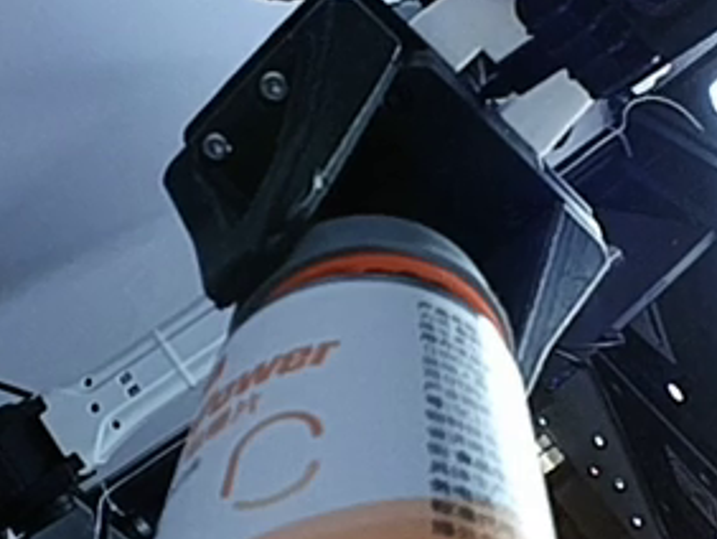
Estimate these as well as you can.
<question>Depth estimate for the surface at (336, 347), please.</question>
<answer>Roughly 0.111 metres from the viewpoint.</answer>
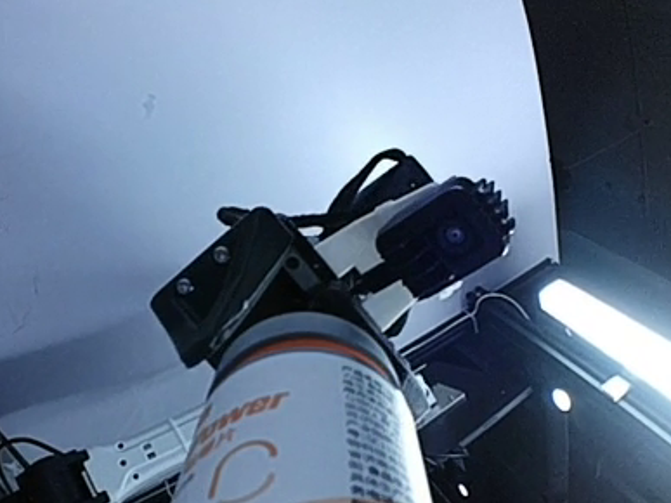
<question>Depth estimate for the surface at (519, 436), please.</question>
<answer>Roughly 4.536 metres from the viewpoint.</answer>
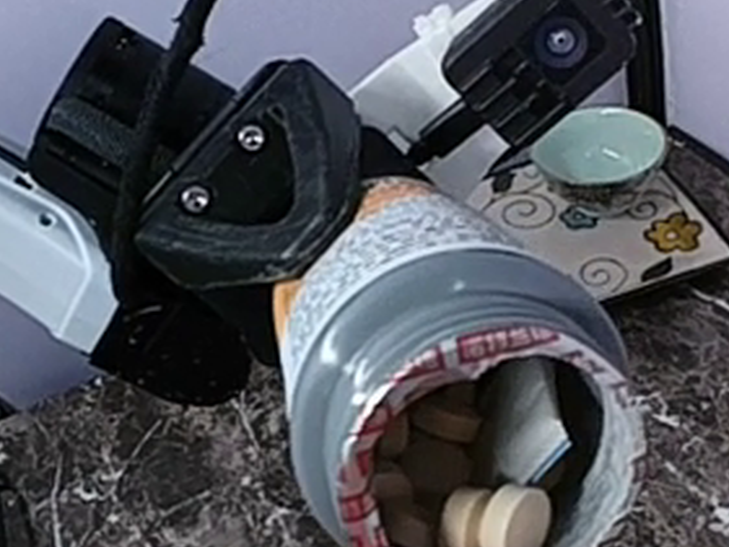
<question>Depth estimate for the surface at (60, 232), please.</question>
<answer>Roughly 0.343 metres from the viewpoint.</answer>
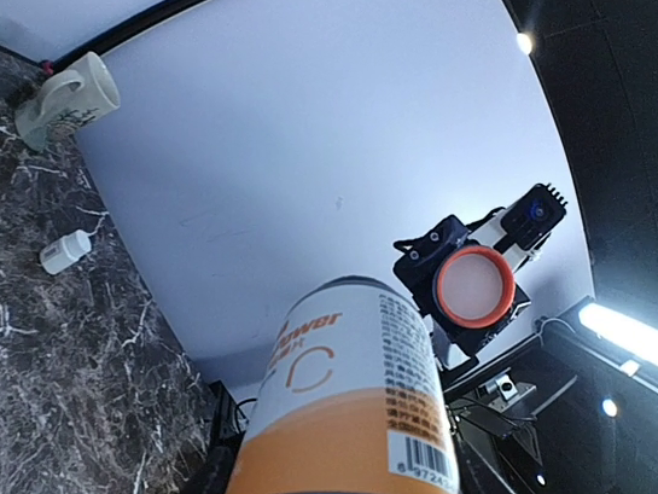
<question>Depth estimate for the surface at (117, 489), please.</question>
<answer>Roughly 0.334 metres from the viewpoint.</answer>
